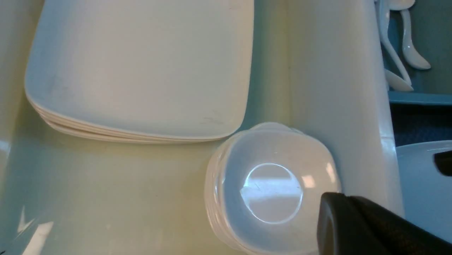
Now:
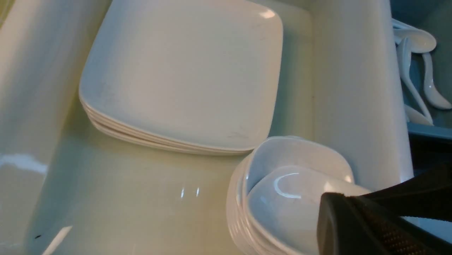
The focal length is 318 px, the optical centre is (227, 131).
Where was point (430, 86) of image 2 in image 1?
[409, 46]
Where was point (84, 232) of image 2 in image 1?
[53, 241]
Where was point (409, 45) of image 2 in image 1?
[387, 2]
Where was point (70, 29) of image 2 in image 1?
[4, 16]
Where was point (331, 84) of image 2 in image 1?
[307, 54]
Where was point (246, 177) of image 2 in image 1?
[223, 176]
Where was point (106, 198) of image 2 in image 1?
[73, 202]
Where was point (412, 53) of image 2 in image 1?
[390, 10]
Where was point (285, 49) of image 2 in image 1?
[257, 15]
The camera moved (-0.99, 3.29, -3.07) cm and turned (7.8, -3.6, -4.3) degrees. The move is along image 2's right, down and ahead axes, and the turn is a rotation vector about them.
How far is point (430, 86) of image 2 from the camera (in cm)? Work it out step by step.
Match in image 1: (409, 46)
Lens distortion: small
Corrected for the turn = (409, 46) rotated by (-7.8, 3.6, 4.3) degrees = (436, 103)
Disparity in y = 103 − 86 = 17 px
Pixels from centre = 103 − 131 = -28 px
Depth = (focal length × move down − pixels from centre × move ahead) ÷ disparity = (318 × 3.29 − (-28) × (-3.07)) ÷ 17 = (1046.22 − 85.96) ÷ 17 = 960.26 ÷ 17 = 56.5 cm
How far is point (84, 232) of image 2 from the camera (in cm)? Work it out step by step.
Match in image 1: (53, 241)
Lens distortion: small
Corrected for the turn = (53, 241) rotated by (-7.8, 3.6, 4.3) degrees = (60, 274)
Disparity in y = 274 − 232 = 42 px
Pixels from centre = 274 − 131 = 143 px
Depth = (focal length × move down − pixels from centre × move ahead) ÷ disparity = (318 × 3.29 − 143 × (-3.07)) ÷ 42 = (1046.22 − (-439.01)) ÷ 42 = 1485.23 ÷ 42 = 35.4 cm
